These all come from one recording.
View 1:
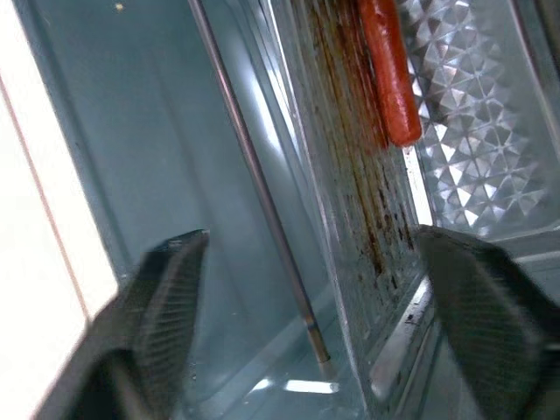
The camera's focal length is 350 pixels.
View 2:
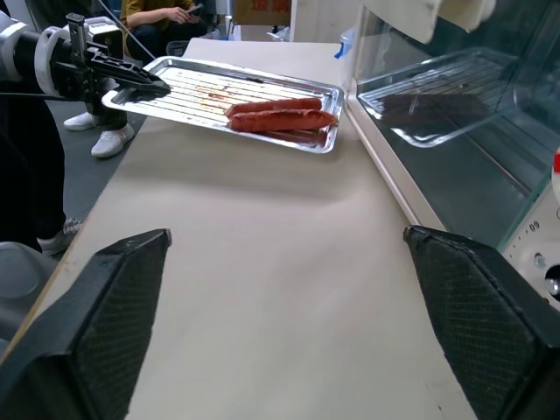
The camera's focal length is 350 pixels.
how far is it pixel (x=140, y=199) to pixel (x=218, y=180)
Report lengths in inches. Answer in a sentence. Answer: I'd say 2.7 inches.
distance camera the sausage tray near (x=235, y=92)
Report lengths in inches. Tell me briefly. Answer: Maybe 16.1 inches.
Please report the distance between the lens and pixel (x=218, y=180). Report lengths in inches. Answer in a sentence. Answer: I'd estimate 12.5 inches.
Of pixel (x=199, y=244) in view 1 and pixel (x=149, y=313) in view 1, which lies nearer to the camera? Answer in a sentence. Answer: That would be pixel (x=149, y=313) in view 1.
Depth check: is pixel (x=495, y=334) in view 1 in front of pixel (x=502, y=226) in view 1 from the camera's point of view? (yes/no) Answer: yes
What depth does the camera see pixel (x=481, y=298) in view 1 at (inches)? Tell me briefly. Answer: 2.8 inches from the camera.
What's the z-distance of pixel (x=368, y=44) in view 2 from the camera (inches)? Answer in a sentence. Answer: Pixel (x=368, y=44) in view 2 sits about 13.7 inches away.
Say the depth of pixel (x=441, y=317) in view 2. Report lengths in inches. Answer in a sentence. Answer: Pixel (x=441, y=317) in view 2 sits about 3.2 inches away.
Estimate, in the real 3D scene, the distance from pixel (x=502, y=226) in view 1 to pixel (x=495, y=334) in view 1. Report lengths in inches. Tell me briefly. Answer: Around 8.8 inches.
